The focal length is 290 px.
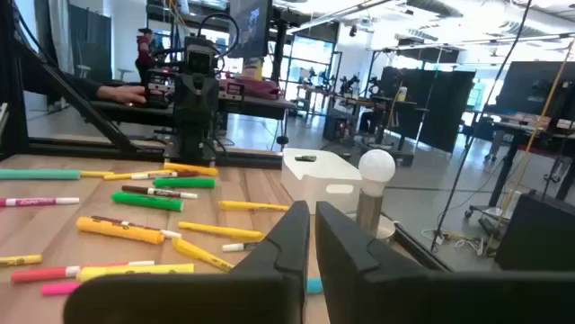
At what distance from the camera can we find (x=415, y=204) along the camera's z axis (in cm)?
297.5

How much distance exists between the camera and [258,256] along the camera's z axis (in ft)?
0.211

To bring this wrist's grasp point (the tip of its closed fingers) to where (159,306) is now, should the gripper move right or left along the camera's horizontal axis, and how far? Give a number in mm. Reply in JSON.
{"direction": "left", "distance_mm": 26}

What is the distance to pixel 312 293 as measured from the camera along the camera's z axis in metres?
0.360

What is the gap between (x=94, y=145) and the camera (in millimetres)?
694

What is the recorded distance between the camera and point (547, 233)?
1756 mm

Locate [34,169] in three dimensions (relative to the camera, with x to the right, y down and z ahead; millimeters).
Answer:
(-488, 11, 563)

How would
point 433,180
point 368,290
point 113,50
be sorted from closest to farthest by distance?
point 368,290, point 433,180, point 113,50

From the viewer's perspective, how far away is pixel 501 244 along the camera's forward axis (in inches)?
79.04

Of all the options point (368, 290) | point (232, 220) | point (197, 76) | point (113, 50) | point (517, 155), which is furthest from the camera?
point (113, 50)

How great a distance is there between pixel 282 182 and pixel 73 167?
1.464 ft

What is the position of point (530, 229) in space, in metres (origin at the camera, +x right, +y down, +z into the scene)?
(1.572, 0.421, 1.846)

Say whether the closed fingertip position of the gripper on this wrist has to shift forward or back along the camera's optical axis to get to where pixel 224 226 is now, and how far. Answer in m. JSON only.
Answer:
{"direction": "forward", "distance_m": 0.369}

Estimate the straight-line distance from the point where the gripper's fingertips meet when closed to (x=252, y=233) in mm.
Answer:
353

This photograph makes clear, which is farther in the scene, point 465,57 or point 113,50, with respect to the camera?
point 465,57

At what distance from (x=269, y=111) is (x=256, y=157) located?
0.321 m

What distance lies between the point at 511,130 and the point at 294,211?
3340 millimetres

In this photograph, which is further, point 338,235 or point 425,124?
point 425,124

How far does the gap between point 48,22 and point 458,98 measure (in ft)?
18.726

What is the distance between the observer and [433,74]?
4571 millimetres

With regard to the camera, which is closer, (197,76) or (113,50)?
(197,76)

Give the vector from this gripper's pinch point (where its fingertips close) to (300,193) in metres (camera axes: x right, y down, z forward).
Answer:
(0.020, 0.040, 0.463)

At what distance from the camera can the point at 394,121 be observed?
475.7 cm

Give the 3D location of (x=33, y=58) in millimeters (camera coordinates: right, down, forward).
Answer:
(-500, -209, 576)

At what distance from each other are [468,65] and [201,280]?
5.955 m

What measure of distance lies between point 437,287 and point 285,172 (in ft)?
2.074

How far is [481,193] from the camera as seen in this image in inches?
141.19
